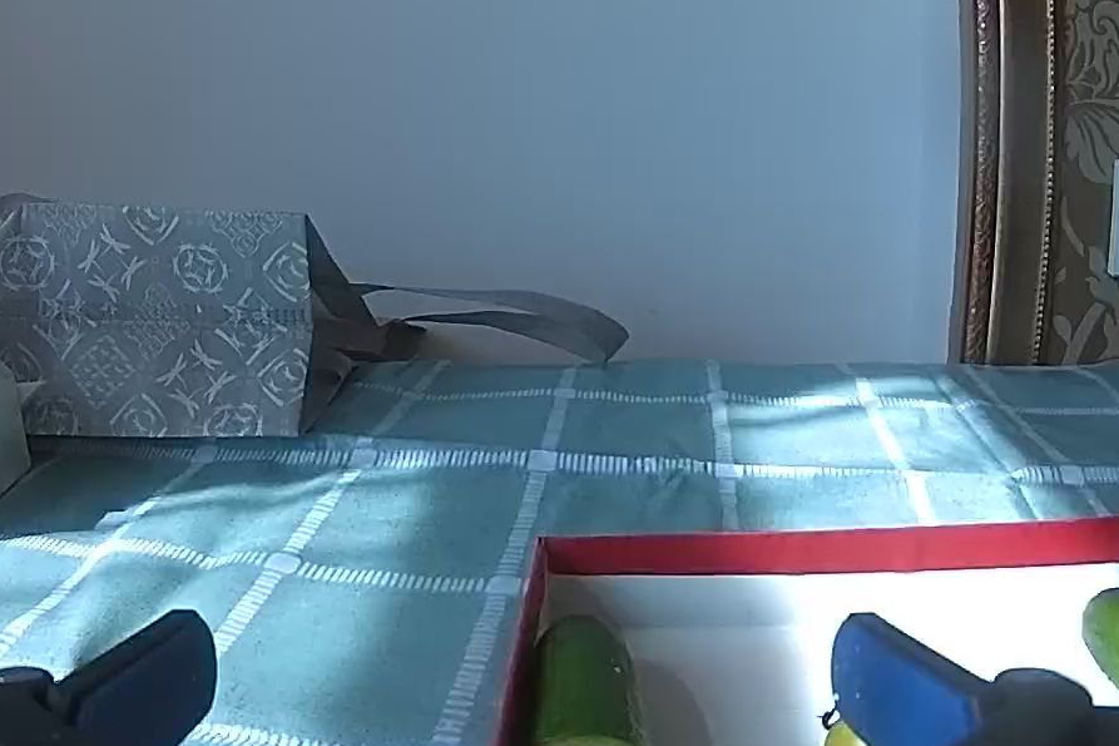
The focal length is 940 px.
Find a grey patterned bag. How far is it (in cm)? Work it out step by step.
Position in the image: (161, 322)
Edges: (244, 436), (258, 212)
Size in the image = √((258 - 244)² + (436 - 212)²) = 224 px
Actual size ≈ 11.5 cm
Depth = focal length × actual size / size in the image = 940 × 11.5 / 224 = 48.3 cm
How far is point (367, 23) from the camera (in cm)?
70.3
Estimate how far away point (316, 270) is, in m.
0.482
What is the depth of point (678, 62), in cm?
67.2
